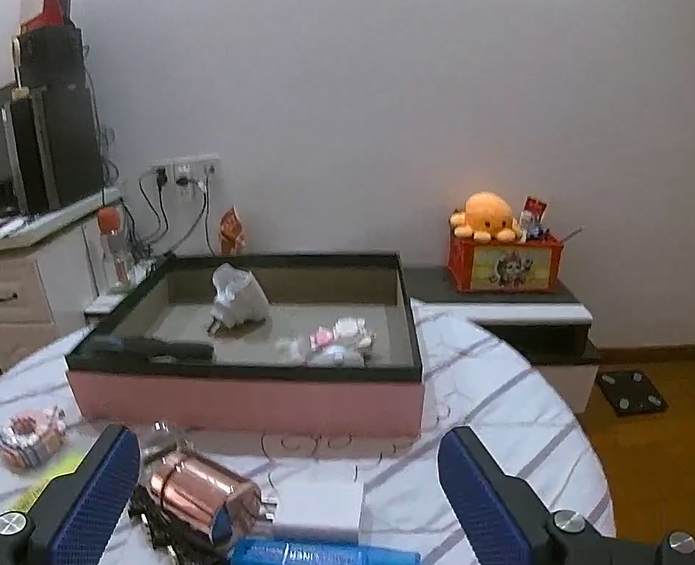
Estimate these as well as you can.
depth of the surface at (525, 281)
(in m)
1.249 m
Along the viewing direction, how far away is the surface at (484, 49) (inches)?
47.1 in
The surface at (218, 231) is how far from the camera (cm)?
142.9 cm
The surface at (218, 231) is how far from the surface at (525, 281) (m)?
0.977 m
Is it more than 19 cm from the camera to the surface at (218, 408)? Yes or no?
yes
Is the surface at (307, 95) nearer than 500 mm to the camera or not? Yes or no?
no
